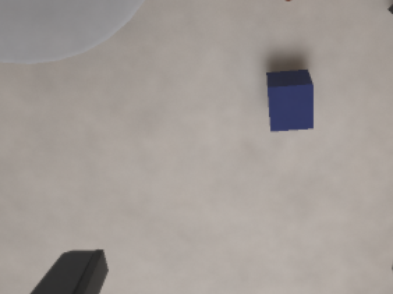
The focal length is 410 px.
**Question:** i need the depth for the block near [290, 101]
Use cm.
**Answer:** 25.8 cm from the camera.

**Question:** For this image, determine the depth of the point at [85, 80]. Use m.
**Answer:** About 0.301 m.

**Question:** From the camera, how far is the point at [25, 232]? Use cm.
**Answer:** Estimated at 37.9 cm.

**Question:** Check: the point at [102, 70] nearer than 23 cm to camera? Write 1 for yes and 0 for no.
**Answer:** 0

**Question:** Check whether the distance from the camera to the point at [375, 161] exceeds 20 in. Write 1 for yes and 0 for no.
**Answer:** 0

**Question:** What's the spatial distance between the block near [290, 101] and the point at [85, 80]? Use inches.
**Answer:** About 5.7 in, straight-line.

